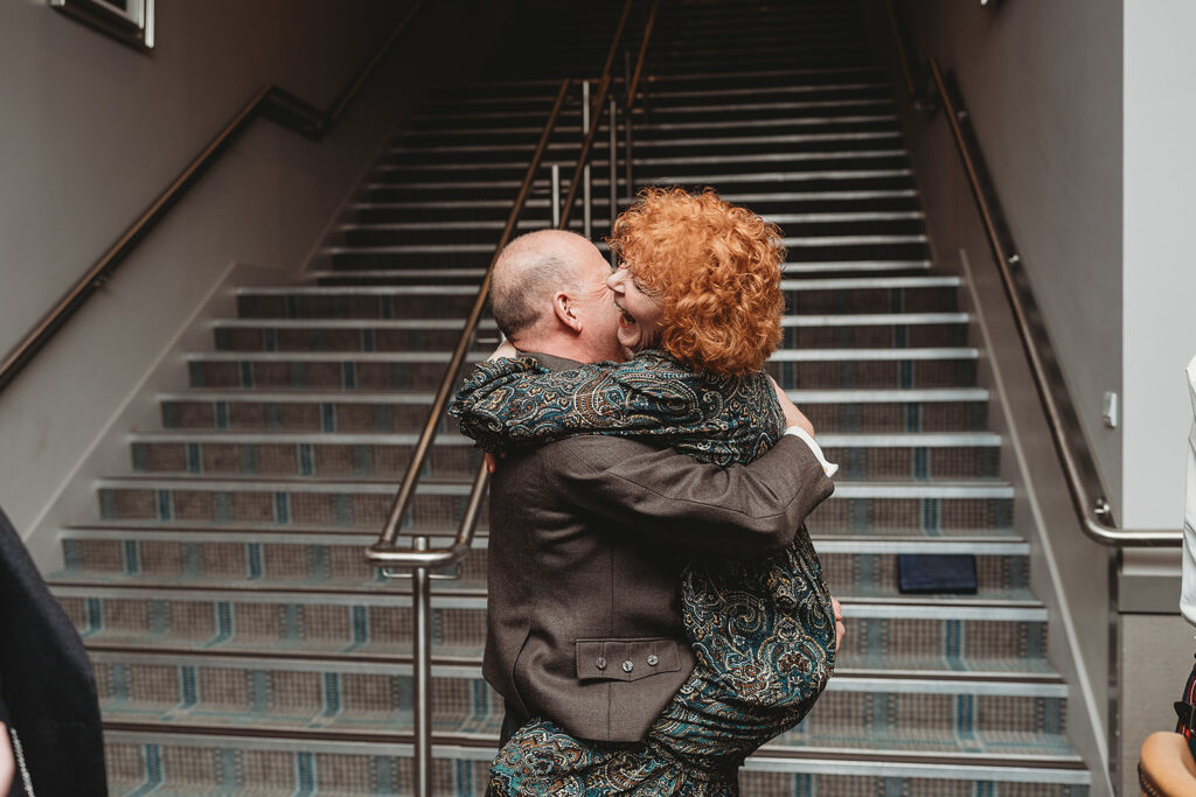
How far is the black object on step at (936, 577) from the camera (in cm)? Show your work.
Endpoints: (896, 574), (977, 574)
Real size: about 25.6 cm
Size in pixels = 977 - 896 = 81 px
Focal length: about 1040 px
Distance from the camera = focal length * real size / size in pixels = 1040 * 25.6 / 81 = 328.7 cm
